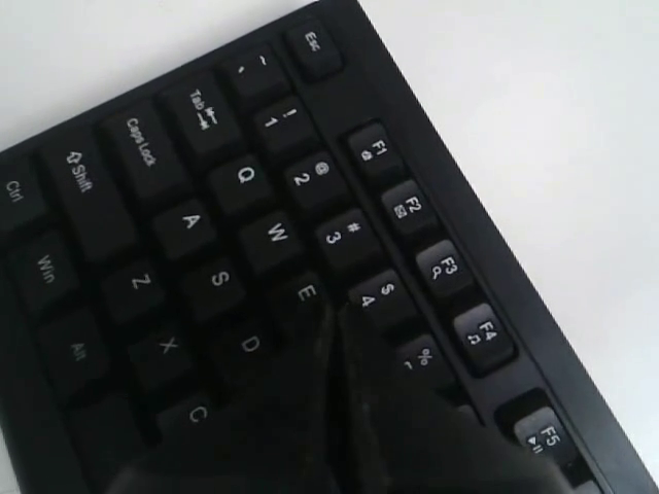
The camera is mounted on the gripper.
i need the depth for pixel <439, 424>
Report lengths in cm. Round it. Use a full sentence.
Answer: In camera coordinates, pixel <439, 424> has a depth of 7 centimetres.
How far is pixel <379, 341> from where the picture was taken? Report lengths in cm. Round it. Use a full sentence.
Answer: Pixel <379, 341> has a depth from the camera of 10 centimetres.
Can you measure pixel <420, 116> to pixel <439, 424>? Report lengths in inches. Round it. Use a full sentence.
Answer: The straight-line distance between pixel <420, 116> and pixel <439, 424> is 4 inches.
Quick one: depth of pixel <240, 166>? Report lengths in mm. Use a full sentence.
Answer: Seen from the camera, pixel <240, 166> lies at a depth of 143 millimetres.
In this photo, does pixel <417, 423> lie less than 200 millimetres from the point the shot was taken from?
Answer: yes
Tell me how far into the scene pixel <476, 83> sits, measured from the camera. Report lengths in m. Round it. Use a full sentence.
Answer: In camera coordinates, pixel <476, 83> has a depth of 0.17 metres.
